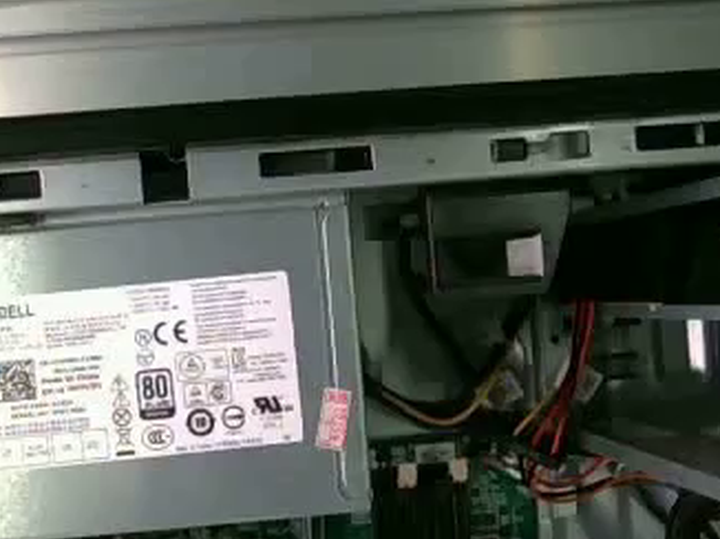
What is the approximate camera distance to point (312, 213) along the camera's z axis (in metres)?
0.218

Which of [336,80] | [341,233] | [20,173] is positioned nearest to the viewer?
[20,173]

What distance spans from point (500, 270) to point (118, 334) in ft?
0.325

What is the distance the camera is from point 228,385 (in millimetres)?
213

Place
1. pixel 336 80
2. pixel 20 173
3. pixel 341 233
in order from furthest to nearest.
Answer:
1. pixel 336 80
2. pixel 341 233
3. pixel 20 173

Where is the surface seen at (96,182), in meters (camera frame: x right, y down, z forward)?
(-0.062, -0.021, 0.200)

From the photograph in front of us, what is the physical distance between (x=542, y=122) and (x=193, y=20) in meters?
0.201

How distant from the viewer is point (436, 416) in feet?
1.140

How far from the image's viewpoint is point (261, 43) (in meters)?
0.374

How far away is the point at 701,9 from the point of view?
0.407m

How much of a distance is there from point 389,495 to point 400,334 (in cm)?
6.8

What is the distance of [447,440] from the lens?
0.365 metres

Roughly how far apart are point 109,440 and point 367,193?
0.292ft

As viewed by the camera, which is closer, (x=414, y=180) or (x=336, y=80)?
(x=414, y=180)

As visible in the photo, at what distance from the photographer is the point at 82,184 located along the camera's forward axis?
0.655 ft

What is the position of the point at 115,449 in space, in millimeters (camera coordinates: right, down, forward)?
(-60, 44, 208)

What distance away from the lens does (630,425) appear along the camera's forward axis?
356mm

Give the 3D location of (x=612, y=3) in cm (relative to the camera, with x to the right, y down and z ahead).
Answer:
(10.8, -11.4, 40.0)

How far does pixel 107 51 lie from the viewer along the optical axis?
363 mm

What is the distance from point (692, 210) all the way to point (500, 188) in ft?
0.275

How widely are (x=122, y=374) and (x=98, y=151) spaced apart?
0.054 meters

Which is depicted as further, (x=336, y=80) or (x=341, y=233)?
(x=336, y=80)
